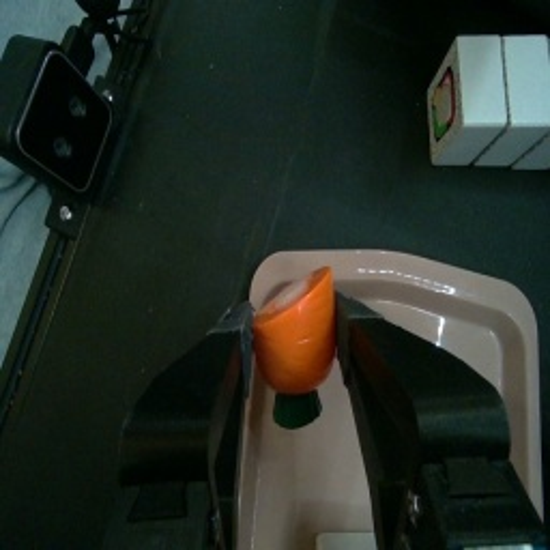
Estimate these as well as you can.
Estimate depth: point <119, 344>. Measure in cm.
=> 19 cm
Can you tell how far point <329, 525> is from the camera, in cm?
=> 17 cm
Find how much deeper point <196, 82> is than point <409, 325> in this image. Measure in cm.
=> 3 cm
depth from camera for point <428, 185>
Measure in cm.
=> 19 cm
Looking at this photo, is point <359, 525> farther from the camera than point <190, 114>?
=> no
